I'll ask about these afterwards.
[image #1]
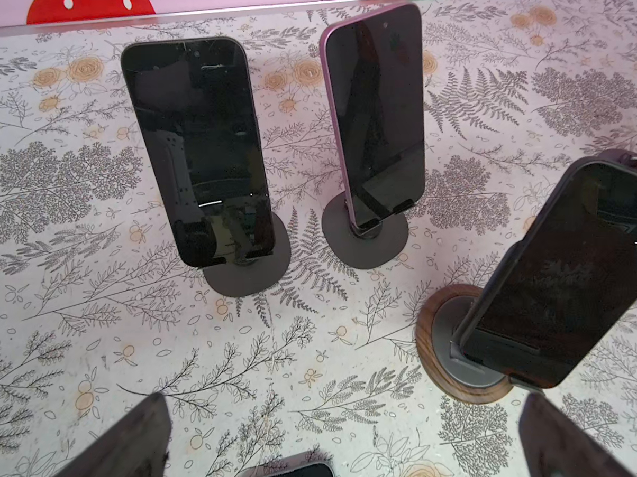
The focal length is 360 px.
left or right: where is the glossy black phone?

Left.

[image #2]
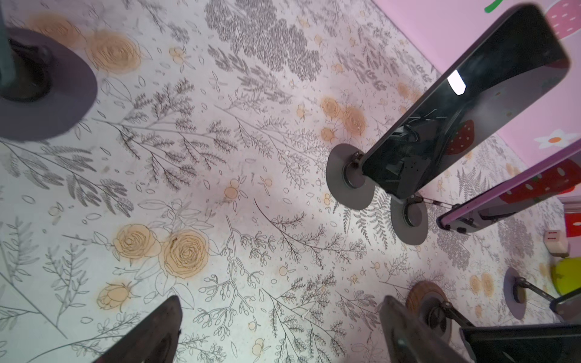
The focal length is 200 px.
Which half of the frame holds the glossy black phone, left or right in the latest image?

Right.

